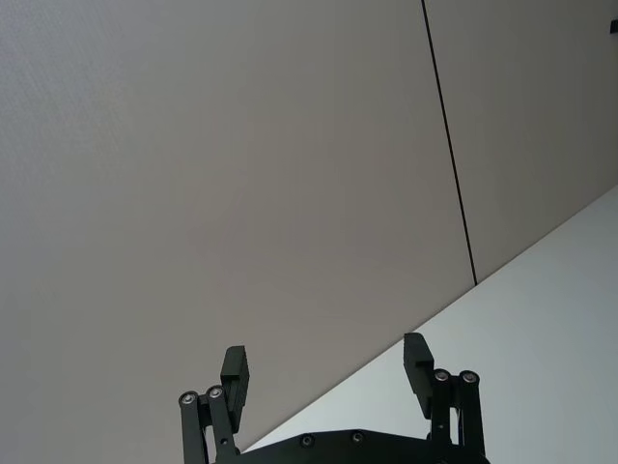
[request] Check whether the spot at x=304, y=238 lies at a greater depth than the spot at x=67, y=387.
Options: No | Yes
[reply] Yes
[request] Need the farther of the spot at x=520, y=293 and the spot at x=209, y=74 from the camera.
Options: the spot at x=209, y=74 | the spot at x=520, y=293
[reply] the spot at x=520, y=293
[request] How far off is the spot at x=29, y=318 from whoever took this picture?
Options: 259 mm | 153 mm
[reply] 259 mm
[request] Any idea how far the spot at x=209, y=74 is from the spot at x=304, y=238?
Options: 164 mm | 247 mm | 109 mm | 371 mm
[reply] 164 mm
[request] dist the spot at x=67, y=387 to the spot at x=520, y=293?
Options: 244 mm | 470 mm | 906 mm
[reply] 470 mm
[request] How far does the spot at x=174, y=115 lie from the point of view of this shot?
Options: 296 mm | 1210 mm | 598 mm
[reply] 296 mm
[request] distance camera the spot at x=173, y=417
Options: 313 mm | 152 mm
[reply] 313 mm
